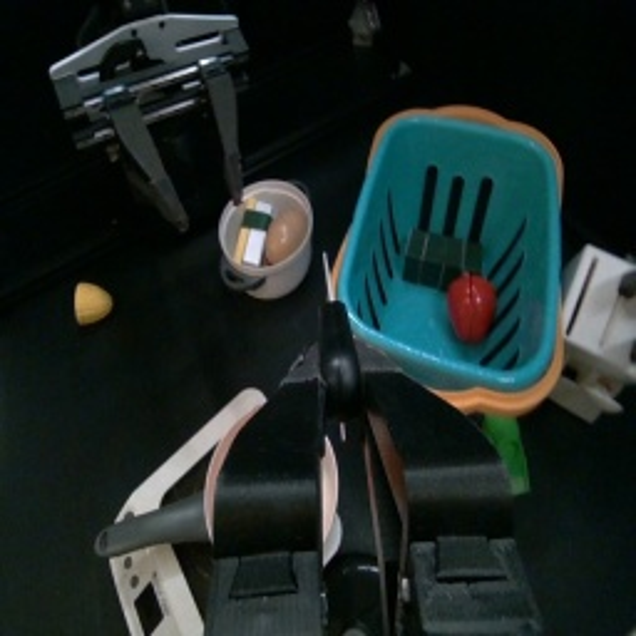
Input: is the surface at [607, 309] more distant from the lens than the surface at [78, 356]
Output: No
Input: If I'm looking through this camera, how far away is the small bowl at pixel [262, 232]? (Unit: inches)
Output: 19.2 in
Input: Verify: the surface at [115, 555] has smaller depth from the camera than the surface at [21, 406].
Output: Yes
